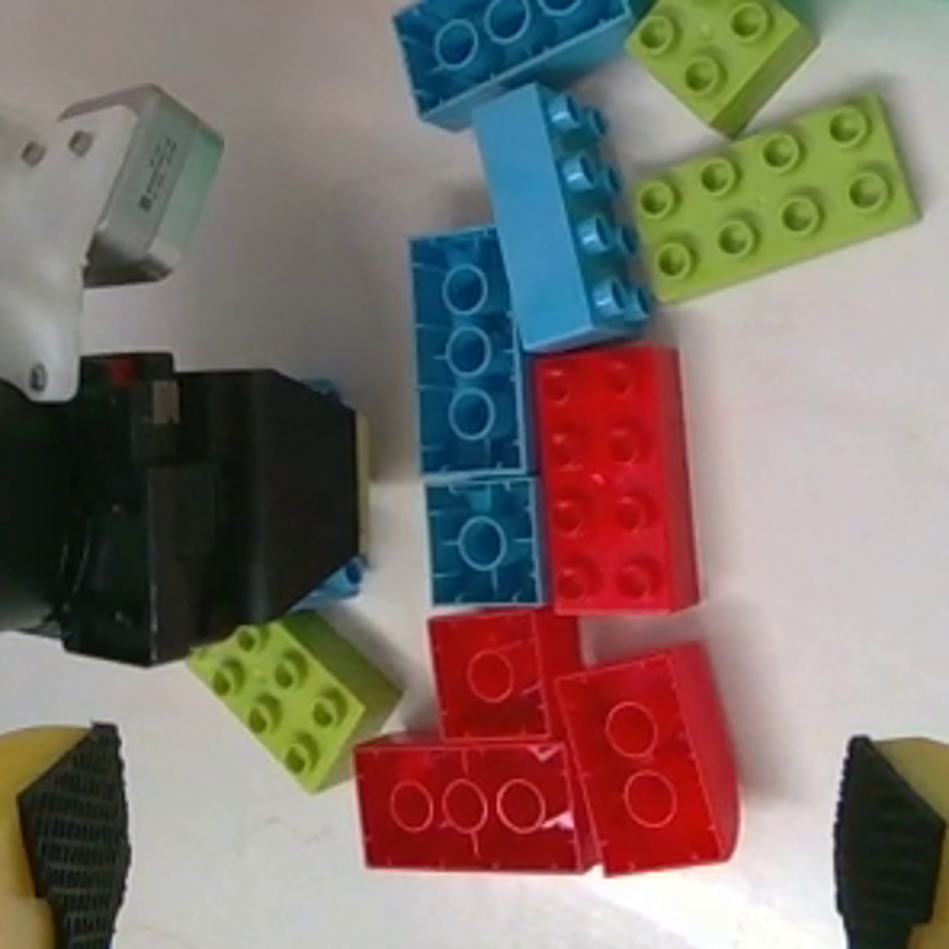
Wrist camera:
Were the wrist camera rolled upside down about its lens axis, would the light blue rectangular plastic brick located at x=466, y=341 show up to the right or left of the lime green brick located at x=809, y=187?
Right.
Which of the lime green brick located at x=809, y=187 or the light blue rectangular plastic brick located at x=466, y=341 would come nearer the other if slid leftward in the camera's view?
The lime green brick.
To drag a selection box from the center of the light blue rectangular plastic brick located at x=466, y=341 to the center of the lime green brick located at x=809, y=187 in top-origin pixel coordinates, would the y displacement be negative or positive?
Negative.
